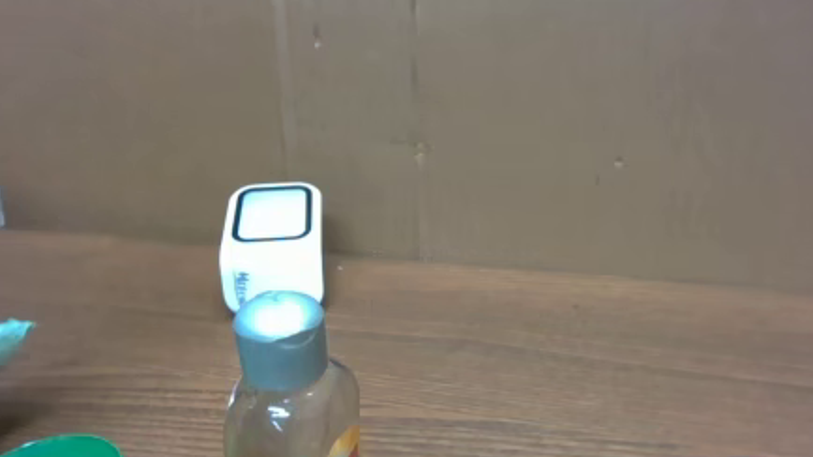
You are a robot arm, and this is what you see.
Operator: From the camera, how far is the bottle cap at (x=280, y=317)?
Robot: Roughly 21 centimetres
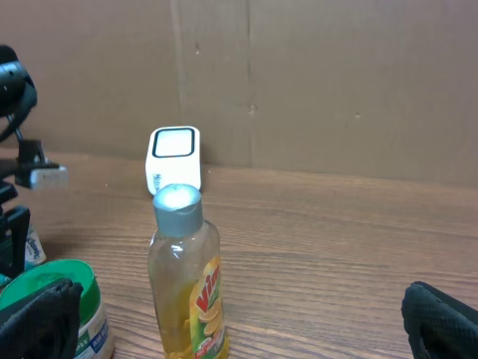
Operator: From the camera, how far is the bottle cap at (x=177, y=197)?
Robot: Roughly 21 centimetres
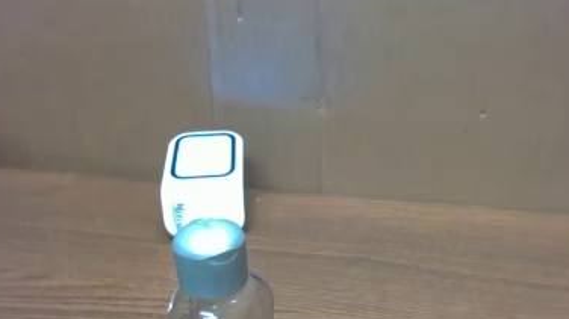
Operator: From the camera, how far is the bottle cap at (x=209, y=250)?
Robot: Roughly 20 centimetres
